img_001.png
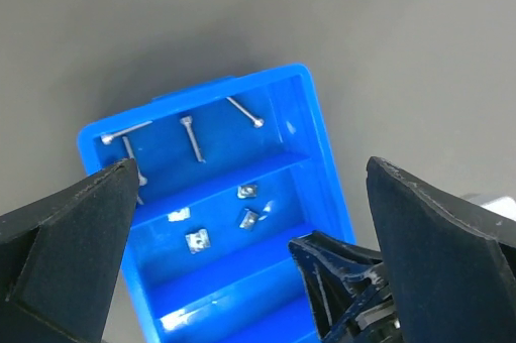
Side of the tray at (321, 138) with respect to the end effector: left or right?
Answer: Going by the photo, right.
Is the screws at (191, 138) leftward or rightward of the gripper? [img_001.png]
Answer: The answer is left.
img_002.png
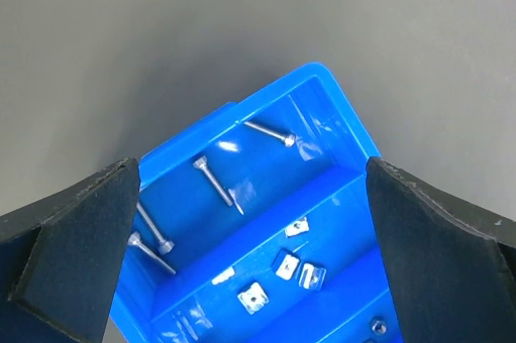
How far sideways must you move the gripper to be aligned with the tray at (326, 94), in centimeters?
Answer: For the tray at (326, 94): 5.0 cm right.
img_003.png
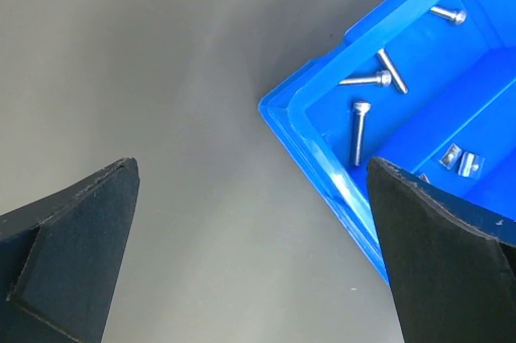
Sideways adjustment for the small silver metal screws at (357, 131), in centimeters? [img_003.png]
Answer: It's 7.8 cm right.
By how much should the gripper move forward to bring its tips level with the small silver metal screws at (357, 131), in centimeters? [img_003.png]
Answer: Around 9.8 cm forward.
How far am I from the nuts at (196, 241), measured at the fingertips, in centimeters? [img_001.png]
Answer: 27.0 cm from the fingertips.
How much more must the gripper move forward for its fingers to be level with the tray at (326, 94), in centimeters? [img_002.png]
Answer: Roughly 9.9 cm.
